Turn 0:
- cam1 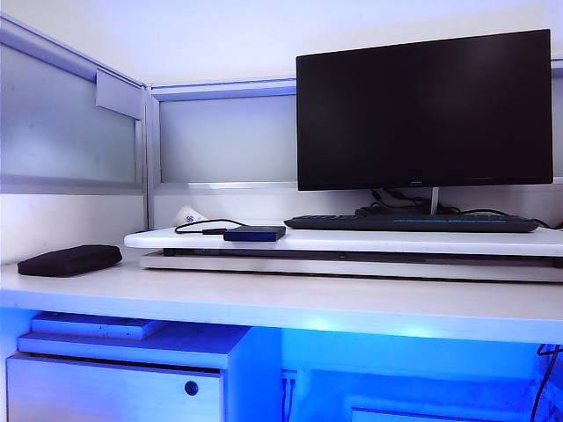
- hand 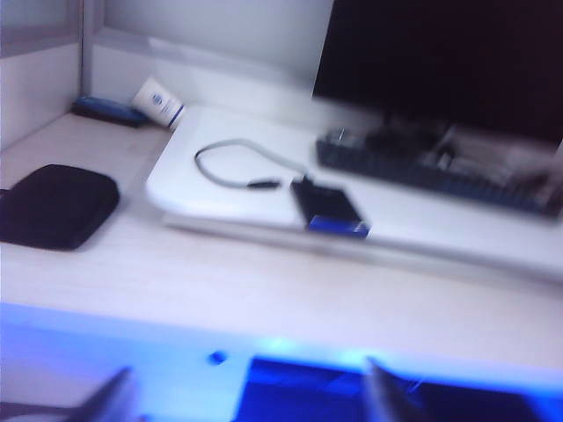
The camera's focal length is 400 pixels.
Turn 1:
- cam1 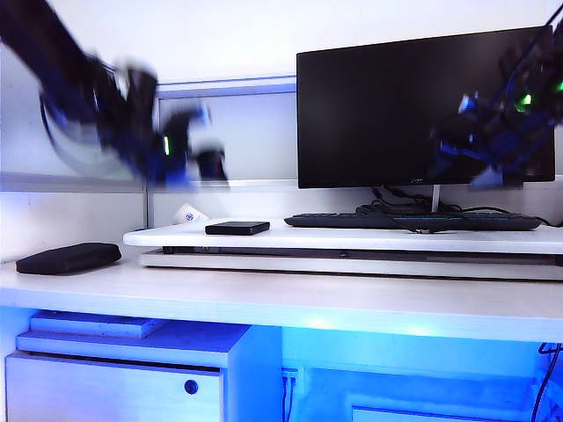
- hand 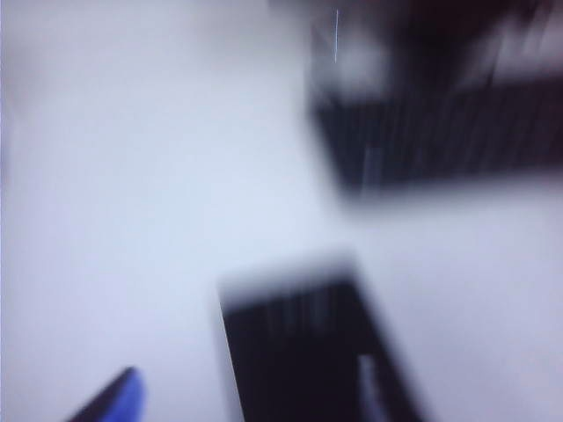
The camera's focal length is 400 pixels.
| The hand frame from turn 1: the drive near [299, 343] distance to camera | 214 mm. |
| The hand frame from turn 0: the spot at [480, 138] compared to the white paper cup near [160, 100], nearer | The white paper cup near [160, 100]. |
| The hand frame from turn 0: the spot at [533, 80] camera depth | 779 mm. |
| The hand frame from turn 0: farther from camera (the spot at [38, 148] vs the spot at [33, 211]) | The spot at [38, 148]. |
